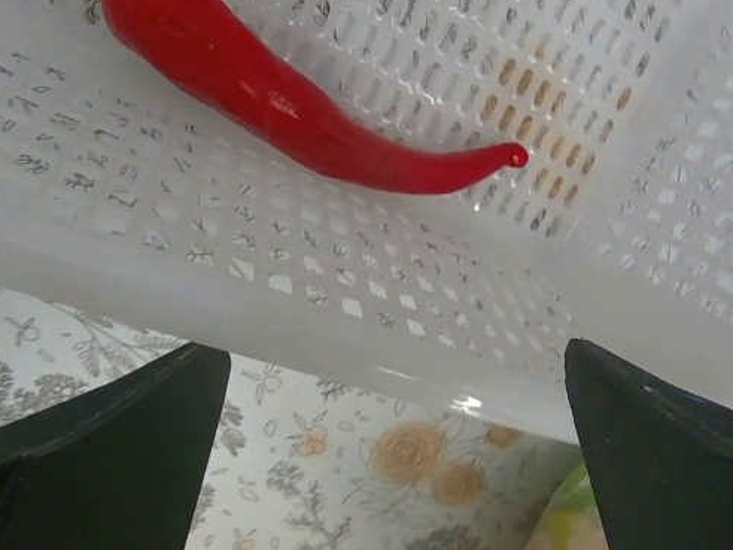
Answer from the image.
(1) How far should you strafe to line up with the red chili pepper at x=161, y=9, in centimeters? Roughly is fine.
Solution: left: 7
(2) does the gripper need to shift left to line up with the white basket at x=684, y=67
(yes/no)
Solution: No
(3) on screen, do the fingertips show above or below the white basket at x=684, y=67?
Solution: Below
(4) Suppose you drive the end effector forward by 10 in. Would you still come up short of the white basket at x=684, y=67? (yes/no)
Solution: No
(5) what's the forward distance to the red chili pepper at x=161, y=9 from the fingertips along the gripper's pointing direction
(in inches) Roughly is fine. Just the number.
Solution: 3
